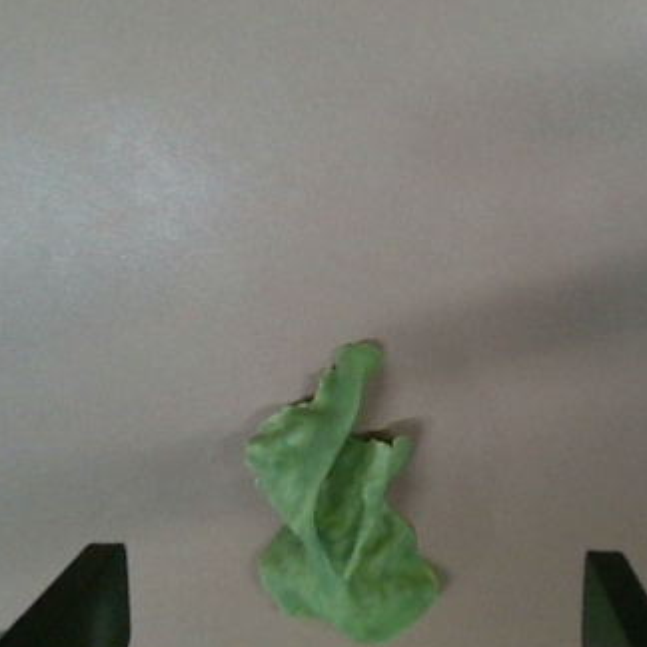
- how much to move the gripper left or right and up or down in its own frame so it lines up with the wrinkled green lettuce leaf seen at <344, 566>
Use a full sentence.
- It's 0.5 inches to the left and 2.0 inches down in the gripper's frame.
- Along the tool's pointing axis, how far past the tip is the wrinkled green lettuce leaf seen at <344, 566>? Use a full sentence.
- The approach depth from the fingertips to the wrinkled green lettuce leaf seen at <344, 566> is about 5.0 inches.
